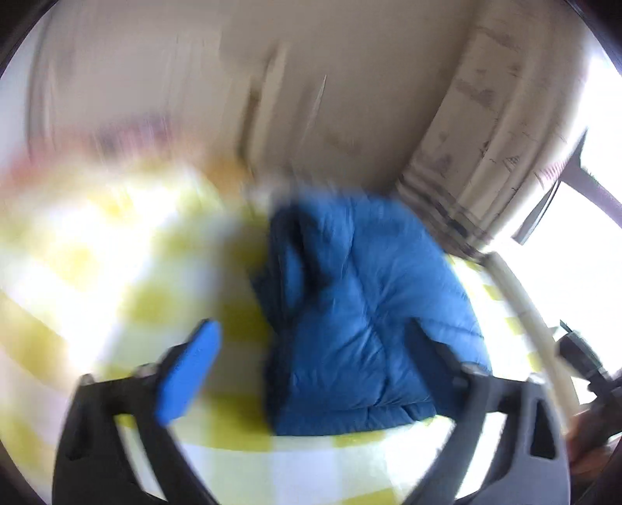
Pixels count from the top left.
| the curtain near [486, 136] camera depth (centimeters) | 60 |
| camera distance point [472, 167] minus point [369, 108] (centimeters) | -25 |
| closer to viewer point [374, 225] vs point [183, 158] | point [374, 225] |
